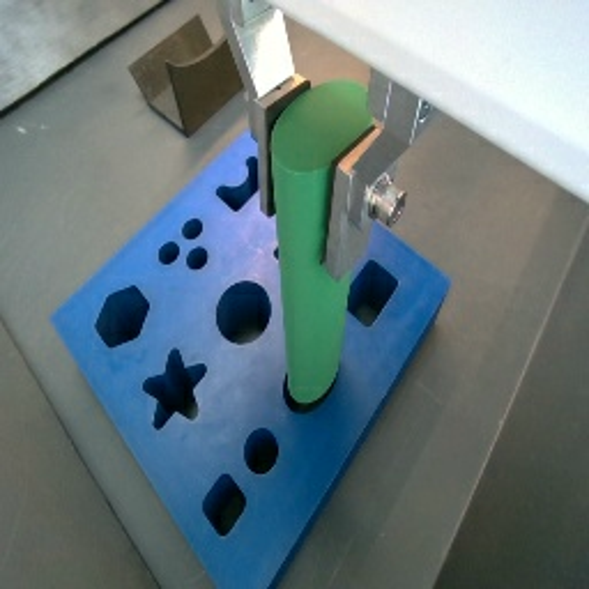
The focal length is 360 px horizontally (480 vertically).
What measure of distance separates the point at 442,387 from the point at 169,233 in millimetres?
256

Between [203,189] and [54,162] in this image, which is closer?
[203,189]

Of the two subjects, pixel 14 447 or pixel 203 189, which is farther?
pixel 203 189

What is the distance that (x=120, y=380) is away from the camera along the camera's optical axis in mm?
263

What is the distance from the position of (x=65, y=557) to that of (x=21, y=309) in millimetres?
211

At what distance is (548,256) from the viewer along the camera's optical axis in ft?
1.139

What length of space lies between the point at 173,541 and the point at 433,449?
0.203 m

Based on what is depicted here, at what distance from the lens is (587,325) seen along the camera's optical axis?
0.262 metres

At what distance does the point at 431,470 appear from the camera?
27.3 centimetres

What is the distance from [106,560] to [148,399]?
83 millimetres

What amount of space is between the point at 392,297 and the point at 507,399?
0.117 m

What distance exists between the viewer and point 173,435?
0.244m

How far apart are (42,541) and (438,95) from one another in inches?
11.22

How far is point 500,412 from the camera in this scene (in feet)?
0.944

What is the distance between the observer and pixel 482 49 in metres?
0.066

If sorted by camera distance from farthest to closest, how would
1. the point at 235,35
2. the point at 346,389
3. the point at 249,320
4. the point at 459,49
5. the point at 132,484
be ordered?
1. the point at 249,320
2. the point at 132,484
3. the point at 346,389
4. the point at 235,35
5. the point at 459,49

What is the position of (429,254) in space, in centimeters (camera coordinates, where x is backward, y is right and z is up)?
(-35.6, 14.0, 3.2)

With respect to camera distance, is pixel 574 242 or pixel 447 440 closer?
pixel 447 440

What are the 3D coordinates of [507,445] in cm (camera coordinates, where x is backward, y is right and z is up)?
(-26.5, 16.3, -8.3)

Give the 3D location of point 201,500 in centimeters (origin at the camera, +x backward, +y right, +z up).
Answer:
(-22.6, -5.4, -9.6)

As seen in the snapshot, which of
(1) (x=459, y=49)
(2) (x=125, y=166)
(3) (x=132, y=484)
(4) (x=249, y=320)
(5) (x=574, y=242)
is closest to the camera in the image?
(1) (x=459, y=49)

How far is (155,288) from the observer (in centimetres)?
29.6

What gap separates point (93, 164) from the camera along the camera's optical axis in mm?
439
